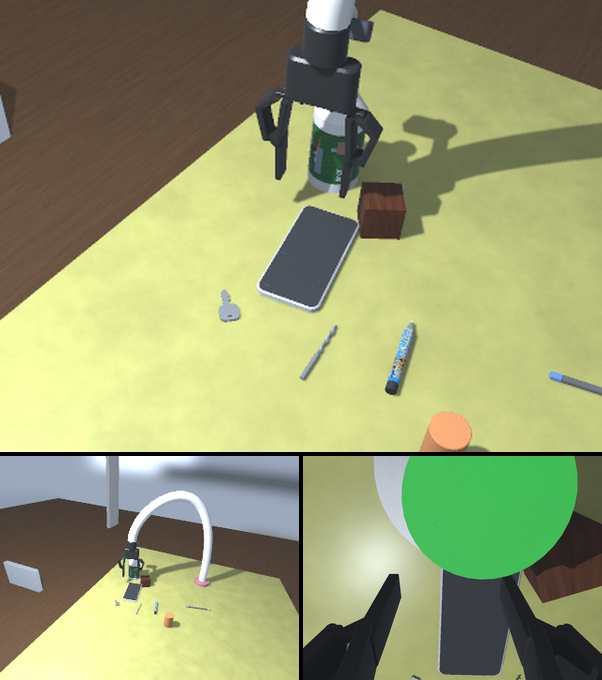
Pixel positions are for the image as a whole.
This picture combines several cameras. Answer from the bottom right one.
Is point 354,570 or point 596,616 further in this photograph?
point 596,616

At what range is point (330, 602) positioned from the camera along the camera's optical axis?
232mm

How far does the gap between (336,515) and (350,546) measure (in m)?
0.029

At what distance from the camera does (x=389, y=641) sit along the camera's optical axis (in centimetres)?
25.6

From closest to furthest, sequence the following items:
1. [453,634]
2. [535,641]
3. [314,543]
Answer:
1. [535,641]
2. [314,543]
3. [453,634]

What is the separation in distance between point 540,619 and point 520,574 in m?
0.066

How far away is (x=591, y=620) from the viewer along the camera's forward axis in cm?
24.7

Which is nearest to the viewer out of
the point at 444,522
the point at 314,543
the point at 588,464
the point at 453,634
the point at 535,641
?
the point at 444,522

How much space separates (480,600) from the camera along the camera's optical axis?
223 mm

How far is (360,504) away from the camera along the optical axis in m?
0.190

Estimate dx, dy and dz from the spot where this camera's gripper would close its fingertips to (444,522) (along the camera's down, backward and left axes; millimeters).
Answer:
(-22, 127, 0)

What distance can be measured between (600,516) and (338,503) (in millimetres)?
219

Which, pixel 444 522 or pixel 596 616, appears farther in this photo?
pixel 596 616

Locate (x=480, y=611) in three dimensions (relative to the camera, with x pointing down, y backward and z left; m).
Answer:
(0.043, -0.229, -0.028)

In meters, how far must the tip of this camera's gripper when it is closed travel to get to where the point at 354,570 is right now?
0.103

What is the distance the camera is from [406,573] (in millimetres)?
219

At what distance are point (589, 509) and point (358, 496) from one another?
0.627 feet

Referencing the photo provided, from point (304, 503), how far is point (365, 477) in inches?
2.20

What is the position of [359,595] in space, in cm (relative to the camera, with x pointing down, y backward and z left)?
(2.7, -22.9, 9.2)

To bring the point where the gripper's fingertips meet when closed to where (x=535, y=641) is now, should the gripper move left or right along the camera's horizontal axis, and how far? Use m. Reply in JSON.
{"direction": "right", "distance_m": 0.038}

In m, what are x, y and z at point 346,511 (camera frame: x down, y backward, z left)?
(-0.046, -0.192, 0.088)

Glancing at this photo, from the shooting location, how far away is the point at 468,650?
0.252 metres

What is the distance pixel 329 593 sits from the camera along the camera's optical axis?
22.7 cm

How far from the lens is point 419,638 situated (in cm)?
25.5

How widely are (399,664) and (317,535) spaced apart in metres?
0.168

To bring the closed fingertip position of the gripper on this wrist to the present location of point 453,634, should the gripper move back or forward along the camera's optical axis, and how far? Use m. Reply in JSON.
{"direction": "forward", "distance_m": 0.073}

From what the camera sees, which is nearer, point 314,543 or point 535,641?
point 535,641
